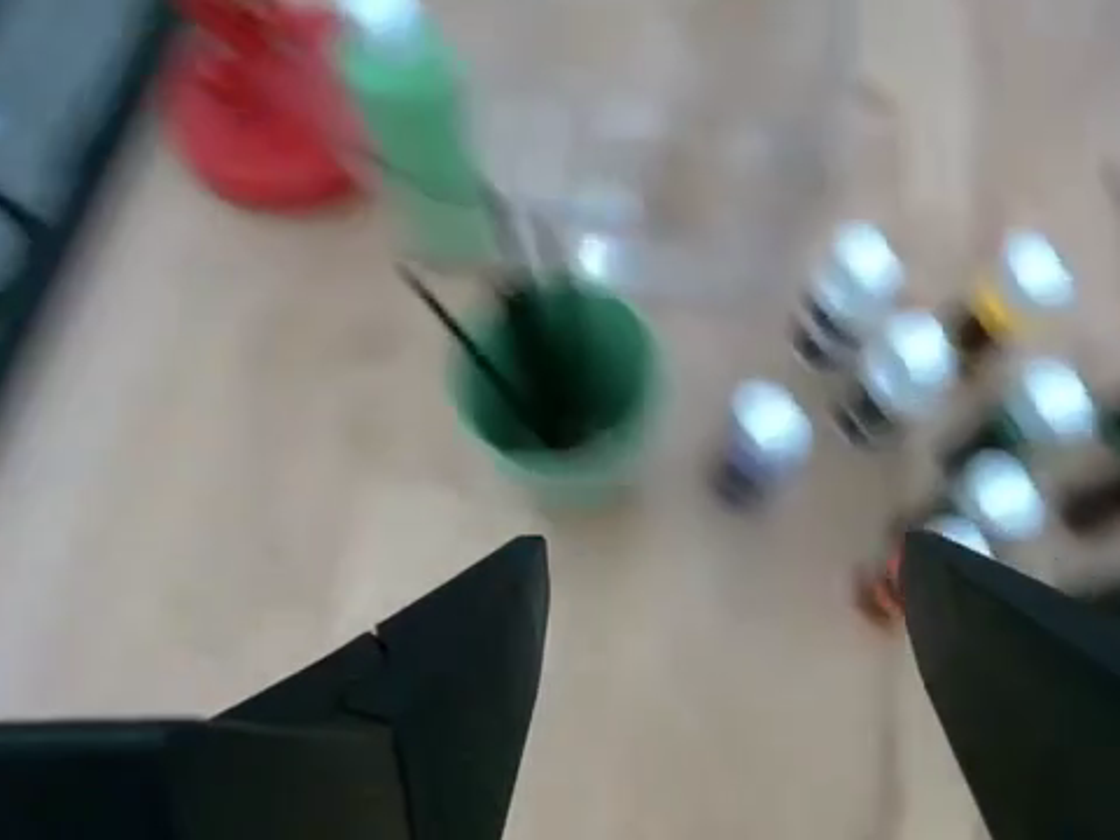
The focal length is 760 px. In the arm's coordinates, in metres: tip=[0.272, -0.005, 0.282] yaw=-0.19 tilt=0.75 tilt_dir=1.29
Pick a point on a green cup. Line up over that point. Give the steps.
Green cup: pixel (558, 390)
Going straight down, the gripper lands at: (623, 692)
Error right in the picture ≈ -0.035 m
Error up in the picture ≈ 0.130 m
Picture right, in the arm's axes = (cos(yaw), sin(yaw)) = (cos(-0.19), sin(-0.19)) = (0.982, -0.189)
Picture up, in the arm's axes = (-sin(yaw), cos(yaw)) = (0.189, 0.982)
Move = error right × picture right + error up × picture up = -0.035 × (0.982, -0.189) + 0.130 × (0.189, 0.982) = (-0.010, 0.134) m
Goal = tip + move = (0.272, -0.005) + (-0.010, 0.134) = (0.262, 0.129) m
Distance to move = √((-0.010)² + 0.134²) = 0.134 m
Lined up before the move (within 0.02 m)? 0.134 ≥ 0.02, so no
